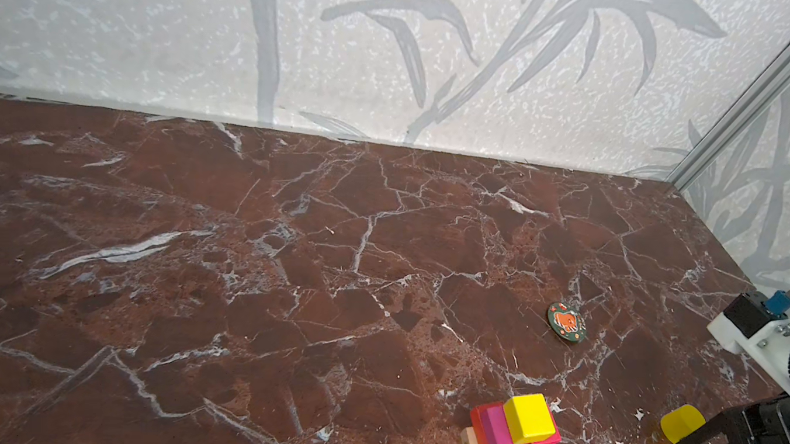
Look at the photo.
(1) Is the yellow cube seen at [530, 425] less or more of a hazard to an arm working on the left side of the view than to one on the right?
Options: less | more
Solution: less
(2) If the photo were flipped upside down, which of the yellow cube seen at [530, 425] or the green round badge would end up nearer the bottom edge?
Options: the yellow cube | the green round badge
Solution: the green round badge
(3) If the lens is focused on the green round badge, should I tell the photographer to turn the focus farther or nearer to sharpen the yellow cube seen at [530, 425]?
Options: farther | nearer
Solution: nearer
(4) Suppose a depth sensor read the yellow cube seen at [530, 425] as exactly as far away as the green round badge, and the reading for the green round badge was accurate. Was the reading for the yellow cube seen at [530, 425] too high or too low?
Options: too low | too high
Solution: too high
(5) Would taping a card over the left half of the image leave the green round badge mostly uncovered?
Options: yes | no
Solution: yes
